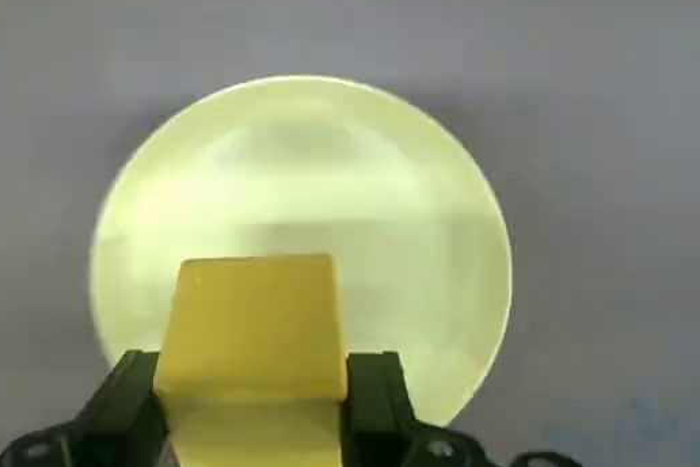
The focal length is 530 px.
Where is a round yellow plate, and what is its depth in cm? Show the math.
Location: (281, 164)
Opposite edges: (108, 198), (510, 274)
Apparent size = √((510 - 108)² + (274 - 198)²) = 409 px
Actual size ≈ 18.2 cm
Distance = focal length · actual size / apparent size = 530 · 18.2 / 409 = 23.6 cm
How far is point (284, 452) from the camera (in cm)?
13.1
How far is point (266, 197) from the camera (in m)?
0.237
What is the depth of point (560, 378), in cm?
25.6
